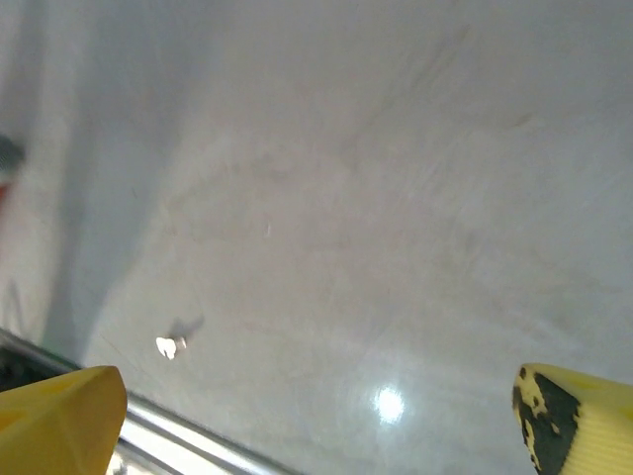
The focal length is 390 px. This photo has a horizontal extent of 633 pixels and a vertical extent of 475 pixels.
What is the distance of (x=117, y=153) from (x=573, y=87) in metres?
0.324

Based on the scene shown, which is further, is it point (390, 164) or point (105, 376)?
point (390, 164)

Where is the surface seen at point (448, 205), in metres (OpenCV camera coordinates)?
(0.072, -0.018, 0.205)

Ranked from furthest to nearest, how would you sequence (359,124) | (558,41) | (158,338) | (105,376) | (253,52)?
(158,338) > (253,52) > (359,124) > (558,41) > (105,376)

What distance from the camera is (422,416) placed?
22.0cm

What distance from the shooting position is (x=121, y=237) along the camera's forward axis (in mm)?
334

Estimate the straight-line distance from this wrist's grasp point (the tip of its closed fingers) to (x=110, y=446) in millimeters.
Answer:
50

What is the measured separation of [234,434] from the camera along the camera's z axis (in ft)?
0.945

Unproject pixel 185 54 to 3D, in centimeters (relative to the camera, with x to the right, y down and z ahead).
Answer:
(-9.3, -13.6, 28.5)

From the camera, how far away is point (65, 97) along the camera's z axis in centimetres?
35.8

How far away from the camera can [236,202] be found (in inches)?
10.70

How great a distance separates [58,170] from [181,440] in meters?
0.274

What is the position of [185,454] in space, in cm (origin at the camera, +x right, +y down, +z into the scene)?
(-10.3, 17.6, 31.5)

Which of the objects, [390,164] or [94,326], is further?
[94,326]

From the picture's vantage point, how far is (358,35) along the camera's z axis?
0.222m

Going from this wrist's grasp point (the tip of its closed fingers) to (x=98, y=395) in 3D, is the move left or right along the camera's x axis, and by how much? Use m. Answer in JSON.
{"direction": "left", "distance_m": 0.048}

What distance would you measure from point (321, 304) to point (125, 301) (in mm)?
194

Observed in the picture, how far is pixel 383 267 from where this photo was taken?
225mm

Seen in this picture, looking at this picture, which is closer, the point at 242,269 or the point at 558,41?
the point at 558,41

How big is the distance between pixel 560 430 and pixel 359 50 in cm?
20.7

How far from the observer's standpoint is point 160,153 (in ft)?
0.999

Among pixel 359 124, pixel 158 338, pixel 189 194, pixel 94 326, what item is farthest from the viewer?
pixel 94 326

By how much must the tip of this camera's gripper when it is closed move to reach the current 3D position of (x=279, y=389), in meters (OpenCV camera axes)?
(-0.024, 0.068, 0.173)

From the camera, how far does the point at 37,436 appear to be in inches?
2.63

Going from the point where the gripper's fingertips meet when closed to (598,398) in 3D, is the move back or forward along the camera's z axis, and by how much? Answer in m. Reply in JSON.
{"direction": "back", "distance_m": 0.021}

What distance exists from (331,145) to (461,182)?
78 mm

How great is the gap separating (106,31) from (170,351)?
0.897 feet
